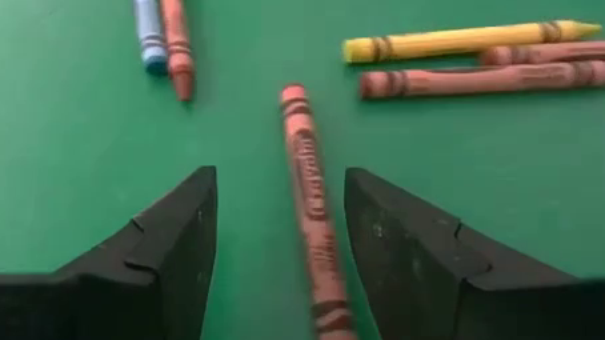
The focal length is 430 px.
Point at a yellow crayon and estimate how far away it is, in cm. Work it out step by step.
Position in the image: (413, 46)
Opposite edges: (342, 52), (600, 28)
Apparent size = √((600 - 342)² + (52 - 28)²) = 259 px
Physical size ≈ 9.2 cm
Distance from the camera = focal length · physical size / apparent size = 430 · 9.2 / 259 = 15.3 cm
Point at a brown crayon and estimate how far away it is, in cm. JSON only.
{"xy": [329, 308], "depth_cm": 10.1}
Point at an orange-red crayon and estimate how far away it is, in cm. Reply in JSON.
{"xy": [181, 67], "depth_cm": 14.7}
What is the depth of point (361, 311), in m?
0.103
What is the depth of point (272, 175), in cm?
12.7
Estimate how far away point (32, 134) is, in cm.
14.1
